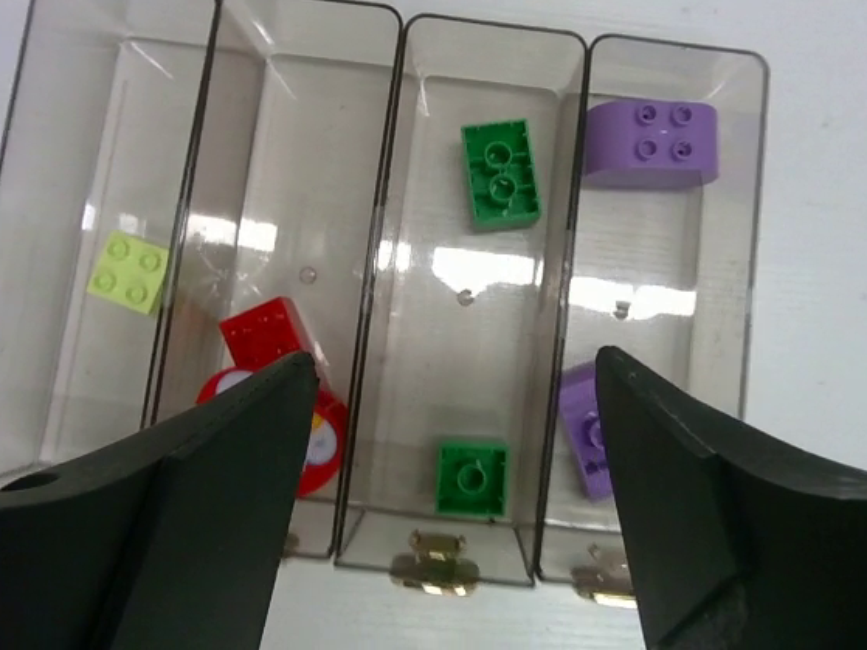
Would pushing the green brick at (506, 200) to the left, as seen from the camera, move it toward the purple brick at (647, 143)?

no

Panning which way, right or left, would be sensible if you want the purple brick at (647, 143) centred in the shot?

right

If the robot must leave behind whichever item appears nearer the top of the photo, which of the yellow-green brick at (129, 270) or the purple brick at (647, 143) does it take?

the yellow-green brick

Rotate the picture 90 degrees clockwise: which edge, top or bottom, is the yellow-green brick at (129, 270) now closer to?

top

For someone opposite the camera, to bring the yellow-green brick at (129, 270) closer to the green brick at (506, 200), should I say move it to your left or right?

left

